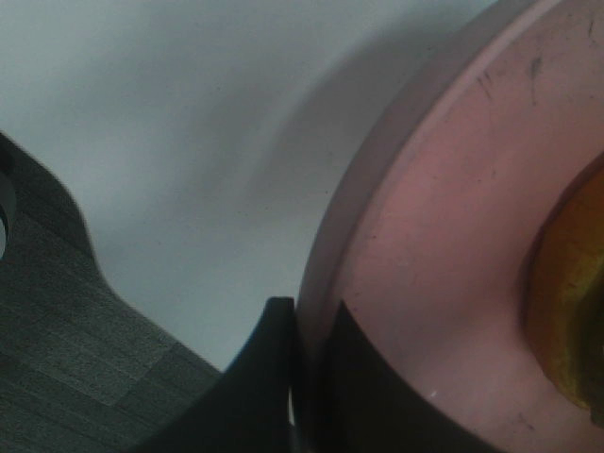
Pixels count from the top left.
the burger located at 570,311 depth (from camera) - 0.126 m
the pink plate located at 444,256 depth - 0.118 m
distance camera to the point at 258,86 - 0.202 m
